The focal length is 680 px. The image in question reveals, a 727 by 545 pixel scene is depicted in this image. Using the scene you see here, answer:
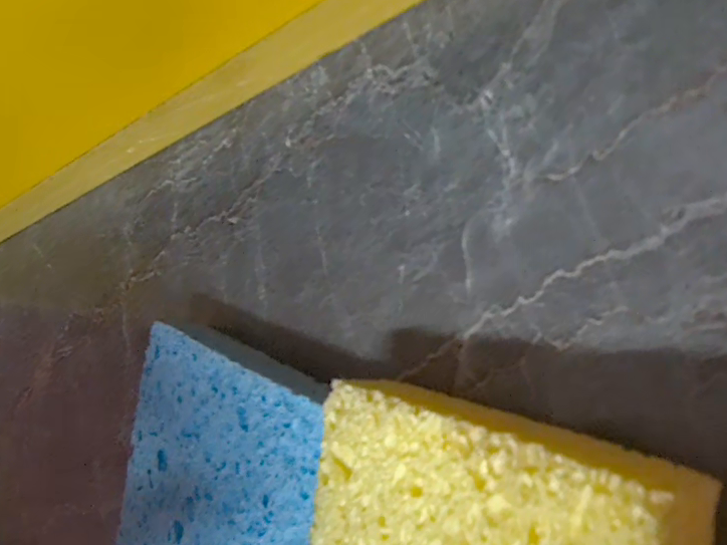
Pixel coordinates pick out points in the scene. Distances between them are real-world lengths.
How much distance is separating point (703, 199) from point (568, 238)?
2.6cm

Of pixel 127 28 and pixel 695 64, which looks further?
pixel 127 28

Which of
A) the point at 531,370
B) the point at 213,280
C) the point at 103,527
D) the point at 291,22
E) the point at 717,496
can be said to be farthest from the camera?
the point at 103,527

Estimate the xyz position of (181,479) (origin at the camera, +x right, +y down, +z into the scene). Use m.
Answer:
(-0.041, 0.047, 0.180)

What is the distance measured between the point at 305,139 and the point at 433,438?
89 millimetres

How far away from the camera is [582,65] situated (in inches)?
4.69

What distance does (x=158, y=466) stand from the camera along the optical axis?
0.618 ft

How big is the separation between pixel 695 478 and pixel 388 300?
0.08 meters

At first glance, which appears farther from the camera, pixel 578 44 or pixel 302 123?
pixel 302 123

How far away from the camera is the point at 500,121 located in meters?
0.13

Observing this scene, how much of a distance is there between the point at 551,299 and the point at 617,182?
0.072 feet

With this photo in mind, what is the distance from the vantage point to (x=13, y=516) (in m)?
0.29

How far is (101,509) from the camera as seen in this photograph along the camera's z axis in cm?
23.9

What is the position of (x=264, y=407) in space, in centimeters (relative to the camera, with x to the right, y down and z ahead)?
(-1.9, 2.7, 15.6)

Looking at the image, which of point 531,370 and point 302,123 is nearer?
point 531,370

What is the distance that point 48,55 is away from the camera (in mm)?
261

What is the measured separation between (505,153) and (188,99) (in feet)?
0.33

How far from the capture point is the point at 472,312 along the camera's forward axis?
0.431 feet

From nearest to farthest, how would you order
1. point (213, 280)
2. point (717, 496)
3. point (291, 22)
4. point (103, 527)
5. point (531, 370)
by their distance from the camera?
point (717, 496)
point (531, 370)
point (291, 22)
point (213, 280)
point (103, 527)

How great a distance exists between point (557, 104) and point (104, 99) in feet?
0.49

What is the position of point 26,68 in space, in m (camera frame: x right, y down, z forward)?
(-0.099, -0.057, 0.274)

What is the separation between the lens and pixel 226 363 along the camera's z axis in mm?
170

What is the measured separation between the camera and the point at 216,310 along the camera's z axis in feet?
0.66
